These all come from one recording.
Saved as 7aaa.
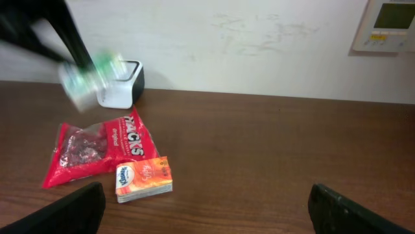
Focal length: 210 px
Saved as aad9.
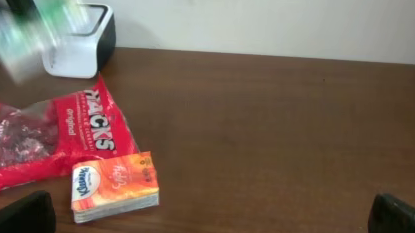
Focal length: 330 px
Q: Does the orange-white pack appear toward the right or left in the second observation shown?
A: left
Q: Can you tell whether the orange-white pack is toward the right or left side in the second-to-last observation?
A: left
